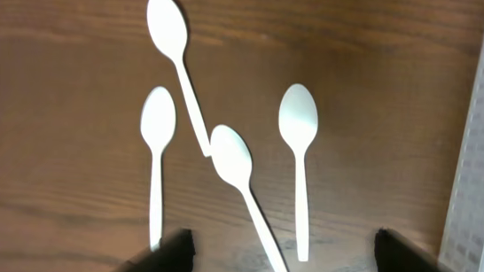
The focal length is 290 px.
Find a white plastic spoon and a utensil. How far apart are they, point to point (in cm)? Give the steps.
White plastic spoon: pixel (298, 109), depth ≈ 27.8 cm
Utensil: pixel (230, 153), depth ≈ 28.5 cm
Offset across the image ≈ 7.9 cm
Depth offset = 28.5 − 27.8 = 0.7 cm
Straight-line distance = √(offset across the image² + depth offset²) = √(7.9² + 0.7²) = 7.9 cm
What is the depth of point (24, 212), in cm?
31.3
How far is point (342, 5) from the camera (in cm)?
27.5
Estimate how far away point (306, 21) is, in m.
0.28
